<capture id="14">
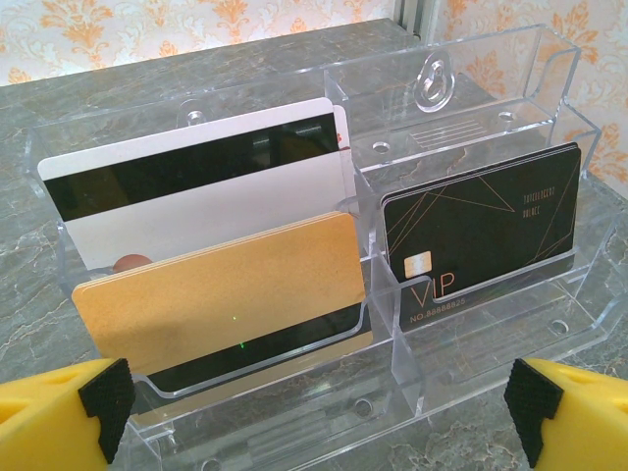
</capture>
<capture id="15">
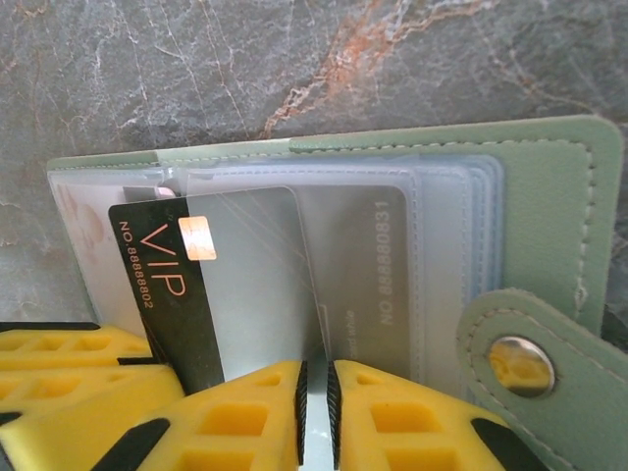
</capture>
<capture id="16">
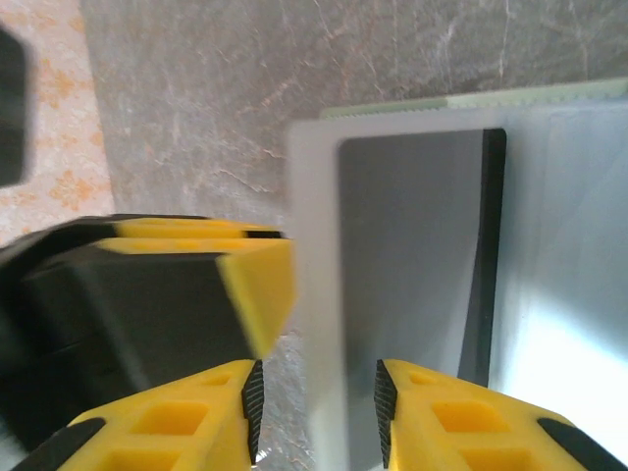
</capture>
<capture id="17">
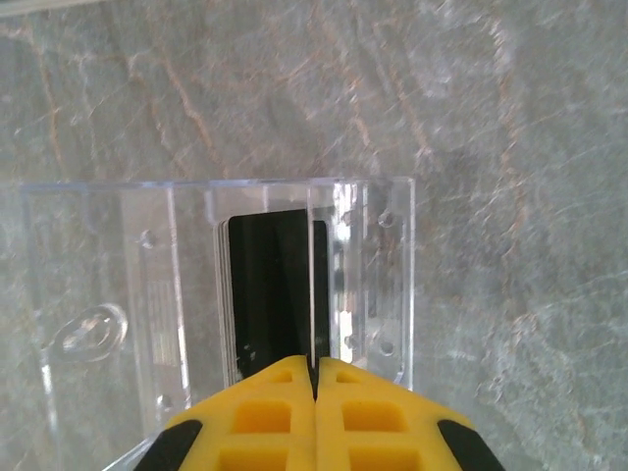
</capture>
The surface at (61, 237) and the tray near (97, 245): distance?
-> 29 millimetres
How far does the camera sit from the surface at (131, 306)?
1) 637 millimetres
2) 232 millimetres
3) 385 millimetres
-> 2
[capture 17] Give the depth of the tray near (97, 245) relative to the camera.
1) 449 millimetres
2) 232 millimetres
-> 2
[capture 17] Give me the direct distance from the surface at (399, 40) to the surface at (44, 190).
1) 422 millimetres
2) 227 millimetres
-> 2
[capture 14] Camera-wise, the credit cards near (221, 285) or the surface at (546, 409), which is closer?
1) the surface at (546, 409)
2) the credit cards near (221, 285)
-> 1
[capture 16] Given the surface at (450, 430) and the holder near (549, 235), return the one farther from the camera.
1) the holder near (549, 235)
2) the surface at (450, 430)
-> 1
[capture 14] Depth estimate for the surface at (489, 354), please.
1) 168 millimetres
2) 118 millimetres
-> 1
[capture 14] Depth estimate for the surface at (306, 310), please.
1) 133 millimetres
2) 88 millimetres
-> 1
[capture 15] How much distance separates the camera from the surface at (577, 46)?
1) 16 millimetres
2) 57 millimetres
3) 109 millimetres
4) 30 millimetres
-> 2
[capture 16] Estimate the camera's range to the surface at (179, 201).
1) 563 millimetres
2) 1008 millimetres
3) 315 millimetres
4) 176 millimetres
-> 3
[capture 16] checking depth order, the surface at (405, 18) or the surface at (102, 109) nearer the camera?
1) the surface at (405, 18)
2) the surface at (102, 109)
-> 1
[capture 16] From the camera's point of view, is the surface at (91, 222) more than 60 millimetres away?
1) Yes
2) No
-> 1
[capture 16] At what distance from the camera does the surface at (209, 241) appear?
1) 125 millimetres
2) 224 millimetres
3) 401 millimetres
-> 1
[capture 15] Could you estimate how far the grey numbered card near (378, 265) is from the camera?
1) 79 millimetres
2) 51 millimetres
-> 1
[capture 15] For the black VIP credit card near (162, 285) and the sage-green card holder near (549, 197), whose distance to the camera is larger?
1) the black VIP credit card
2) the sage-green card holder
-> 1
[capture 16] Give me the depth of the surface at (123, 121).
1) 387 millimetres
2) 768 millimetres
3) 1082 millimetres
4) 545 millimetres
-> 1
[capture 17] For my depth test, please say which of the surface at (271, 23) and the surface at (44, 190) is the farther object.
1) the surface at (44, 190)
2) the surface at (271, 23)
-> 1
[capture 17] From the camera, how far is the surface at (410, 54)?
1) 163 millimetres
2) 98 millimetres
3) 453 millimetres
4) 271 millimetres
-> 1
